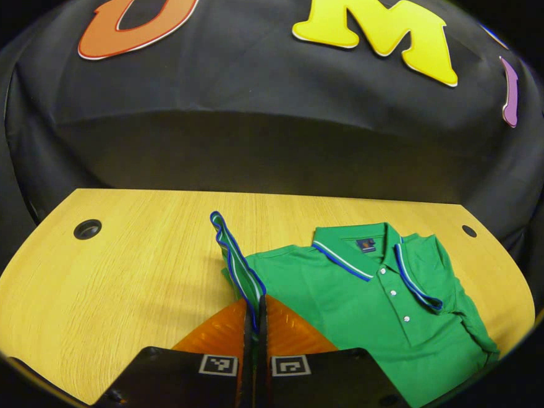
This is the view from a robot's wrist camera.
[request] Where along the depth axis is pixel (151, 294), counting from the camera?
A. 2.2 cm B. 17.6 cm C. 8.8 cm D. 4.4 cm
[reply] B.
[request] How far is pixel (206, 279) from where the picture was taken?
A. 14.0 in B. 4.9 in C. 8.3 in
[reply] C.
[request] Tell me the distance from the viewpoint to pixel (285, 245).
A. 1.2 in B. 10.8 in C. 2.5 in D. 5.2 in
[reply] B.
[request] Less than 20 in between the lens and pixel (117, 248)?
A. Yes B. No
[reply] A.
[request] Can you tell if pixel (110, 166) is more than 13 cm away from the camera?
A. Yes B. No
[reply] A.
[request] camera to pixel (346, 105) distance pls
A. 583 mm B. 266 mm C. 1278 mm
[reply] B.
